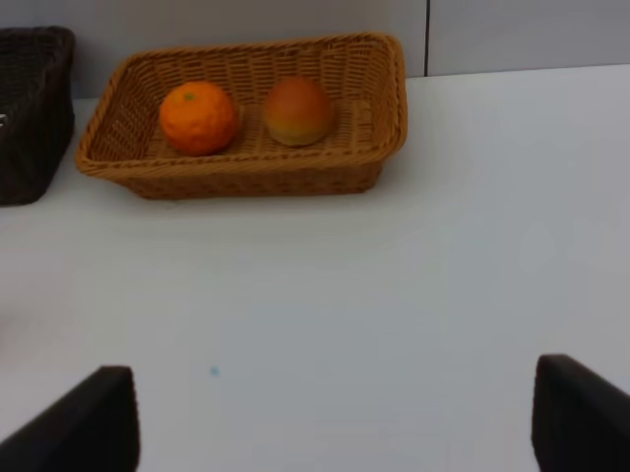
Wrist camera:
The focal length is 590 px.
- Please report the distance between the lens and the surface at column 134, row 112.
- Close to 614 millimetres.
- Depth reading at the surface at column 417, row 270?
- Depth: 483 millimetres.
- Work out how far the surface at column 134, row 112 is from the surface at column 291, row 391.
- Roughly 351 millimetres.
